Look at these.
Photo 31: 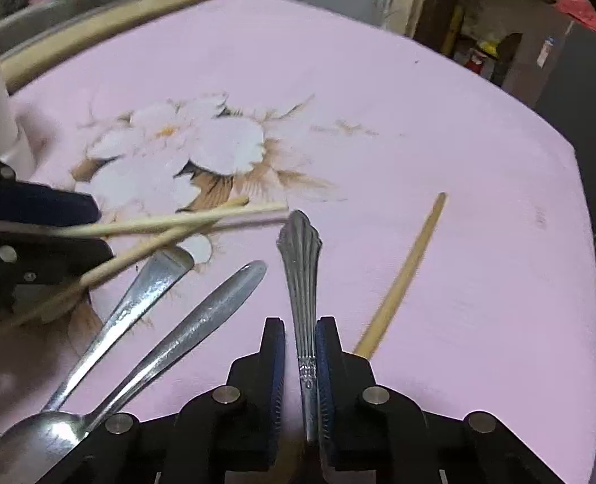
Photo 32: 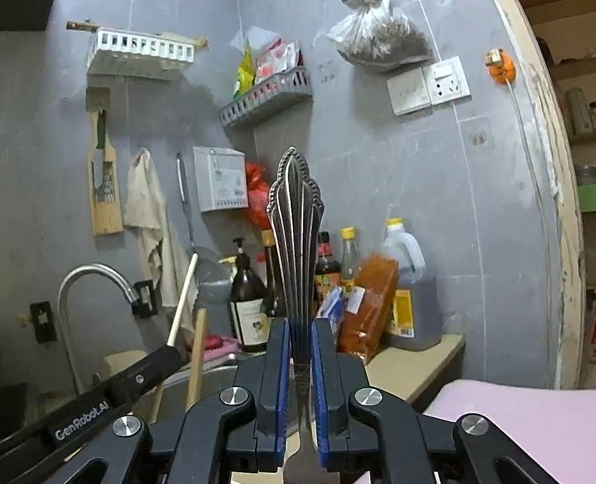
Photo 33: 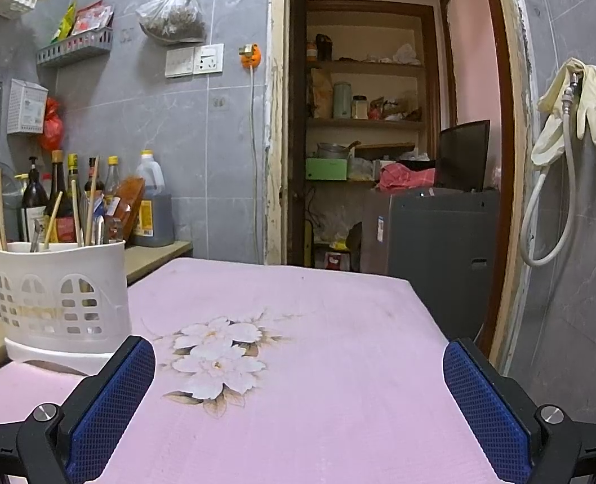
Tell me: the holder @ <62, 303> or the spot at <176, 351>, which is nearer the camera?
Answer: holder @ <62, 303>
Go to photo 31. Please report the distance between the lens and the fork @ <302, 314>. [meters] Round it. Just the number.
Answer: 0.13
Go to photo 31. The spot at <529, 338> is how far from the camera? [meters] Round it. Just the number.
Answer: 0.13
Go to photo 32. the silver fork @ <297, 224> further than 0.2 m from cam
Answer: No
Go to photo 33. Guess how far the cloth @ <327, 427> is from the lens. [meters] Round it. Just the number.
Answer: 0.24
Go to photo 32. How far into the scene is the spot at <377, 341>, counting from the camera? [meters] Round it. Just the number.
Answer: 0.62
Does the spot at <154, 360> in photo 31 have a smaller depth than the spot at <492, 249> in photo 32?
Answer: Yes
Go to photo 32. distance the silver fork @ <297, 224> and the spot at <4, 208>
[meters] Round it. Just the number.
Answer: 0.70
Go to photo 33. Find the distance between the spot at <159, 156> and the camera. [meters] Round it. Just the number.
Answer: 0.88
